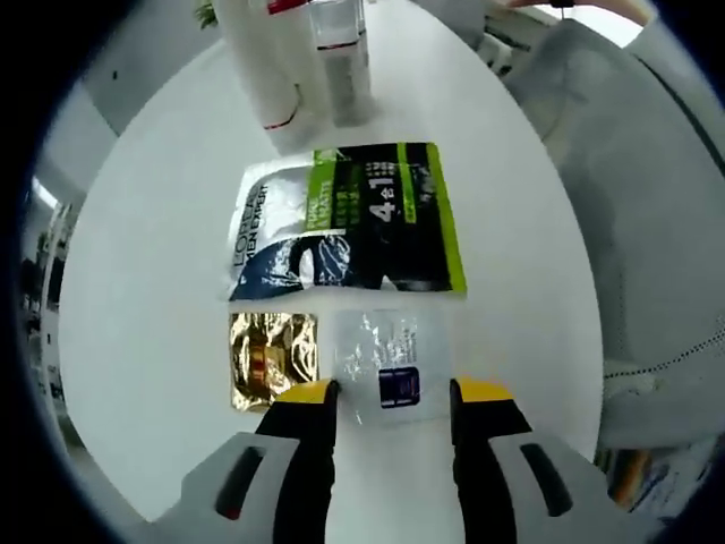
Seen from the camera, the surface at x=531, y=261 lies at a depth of 0.142m.
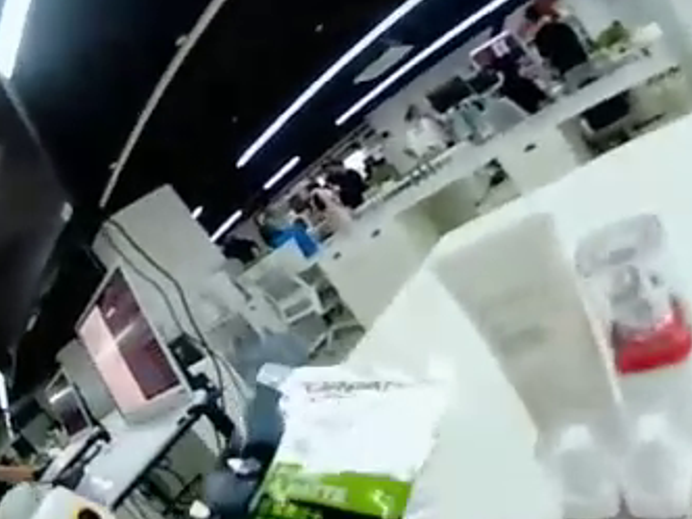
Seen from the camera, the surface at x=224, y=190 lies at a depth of 5.569m.
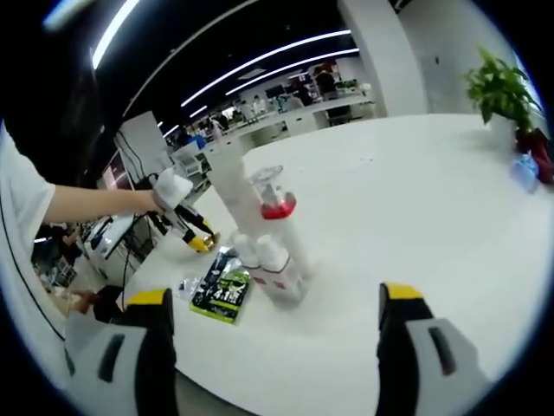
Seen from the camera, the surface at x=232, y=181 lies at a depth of 0.212m.
